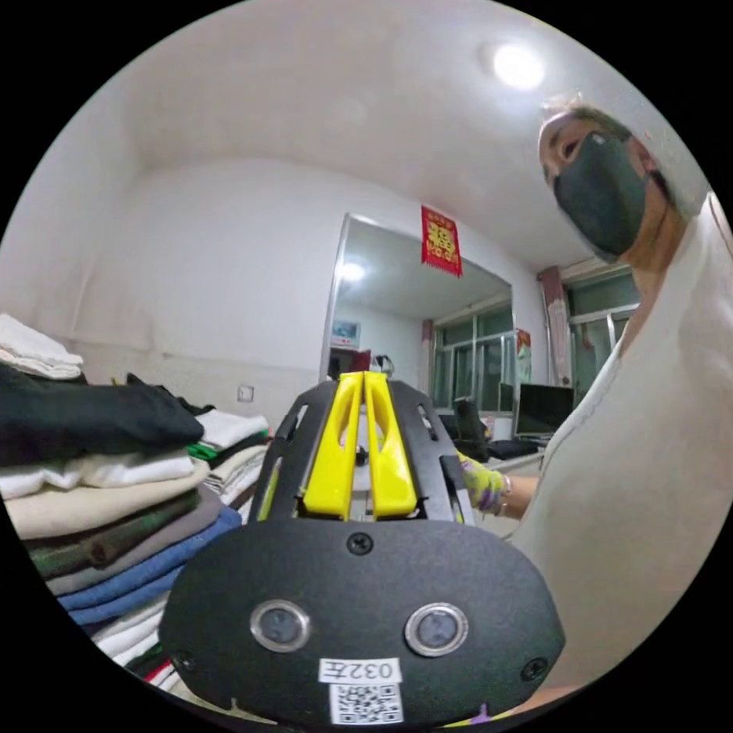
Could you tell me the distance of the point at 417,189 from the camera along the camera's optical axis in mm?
1531

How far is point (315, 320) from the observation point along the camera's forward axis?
1.428m

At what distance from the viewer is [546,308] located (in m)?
2.245

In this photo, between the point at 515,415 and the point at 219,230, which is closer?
the point at 219,230

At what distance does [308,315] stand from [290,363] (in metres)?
0.335

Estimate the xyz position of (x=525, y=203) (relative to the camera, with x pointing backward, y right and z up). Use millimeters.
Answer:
(-1331, 1415, 1479)

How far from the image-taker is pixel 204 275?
1.164m

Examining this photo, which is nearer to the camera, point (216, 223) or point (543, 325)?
point (216, 223)

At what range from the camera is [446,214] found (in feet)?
5.786

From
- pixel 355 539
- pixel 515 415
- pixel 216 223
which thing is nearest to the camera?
pixel 355 539

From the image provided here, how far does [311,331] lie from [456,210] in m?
1.774

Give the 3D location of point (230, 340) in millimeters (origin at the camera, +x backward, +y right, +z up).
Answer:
(-1244, -863, 171)

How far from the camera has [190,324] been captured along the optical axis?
1144 millimetres

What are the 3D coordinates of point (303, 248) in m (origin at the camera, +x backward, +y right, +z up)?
(-1.390, -0.444, 0.828)

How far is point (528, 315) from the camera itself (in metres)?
2.142

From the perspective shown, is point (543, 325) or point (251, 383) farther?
point (543, 325)

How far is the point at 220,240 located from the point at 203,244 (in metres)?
0.129

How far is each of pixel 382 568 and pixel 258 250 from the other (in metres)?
1.675

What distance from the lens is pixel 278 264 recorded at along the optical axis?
133.7cm

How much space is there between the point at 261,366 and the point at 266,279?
0.580 m

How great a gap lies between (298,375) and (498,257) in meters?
2.331

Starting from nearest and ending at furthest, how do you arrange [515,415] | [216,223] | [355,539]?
1. [355,539]
2. [216,223]
3. [515,415]

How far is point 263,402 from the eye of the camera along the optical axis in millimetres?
1306
